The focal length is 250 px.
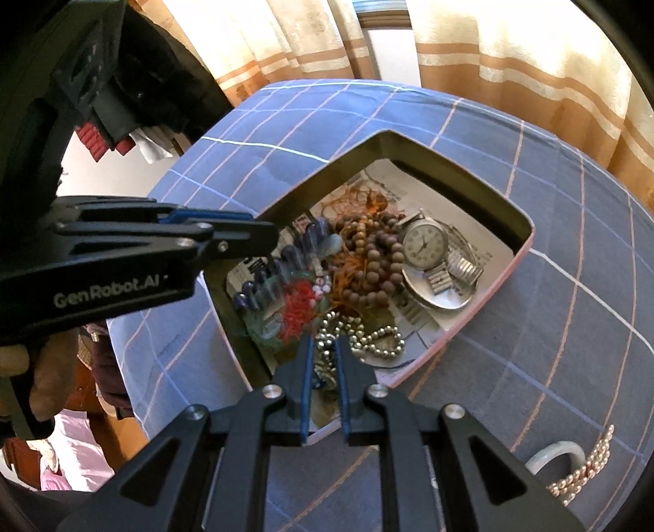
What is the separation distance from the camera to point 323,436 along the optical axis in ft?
0.360

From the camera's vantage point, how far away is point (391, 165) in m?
0.213

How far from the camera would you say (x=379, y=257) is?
0.504 feet

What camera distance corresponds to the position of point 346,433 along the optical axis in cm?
6.6

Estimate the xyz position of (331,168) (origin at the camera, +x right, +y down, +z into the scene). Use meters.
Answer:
(0.010, -0.088, 0.187)

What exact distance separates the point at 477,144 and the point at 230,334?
0.956ft

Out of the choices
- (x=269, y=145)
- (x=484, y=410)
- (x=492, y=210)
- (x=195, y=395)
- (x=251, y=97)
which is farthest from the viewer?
(x=251, y=97)

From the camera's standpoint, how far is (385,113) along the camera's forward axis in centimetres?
25.6

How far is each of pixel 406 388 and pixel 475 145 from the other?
0.243 m

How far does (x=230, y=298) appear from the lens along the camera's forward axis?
0.667 ft

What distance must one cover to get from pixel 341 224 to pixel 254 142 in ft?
0.774

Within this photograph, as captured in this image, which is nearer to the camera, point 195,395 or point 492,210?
point 492,210

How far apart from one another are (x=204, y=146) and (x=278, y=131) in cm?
17.9

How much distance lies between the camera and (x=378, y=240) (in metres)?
0.161

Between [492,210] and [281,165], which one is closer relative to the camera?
[492,210]

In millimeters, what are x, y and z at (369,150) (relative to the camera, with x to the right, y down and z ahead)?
(43, -112, 195)

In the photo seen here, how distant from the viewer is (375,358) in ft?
0.516

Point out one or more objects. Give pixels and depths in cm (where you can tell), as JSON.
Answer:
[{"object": "pearl bracelet", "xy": [589, 467]}, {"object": "red tassel", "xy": [296, 310], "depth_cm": 16.8}, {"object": "pale bangle", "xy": [551, 454]}, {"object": "wristwatch", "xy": [425, 245], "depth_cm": 15.6}, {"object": "silver ball chain", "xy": [360, 335]}, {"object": "pink-rimmed tray", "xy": [470, 194], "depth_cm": 15.3}]
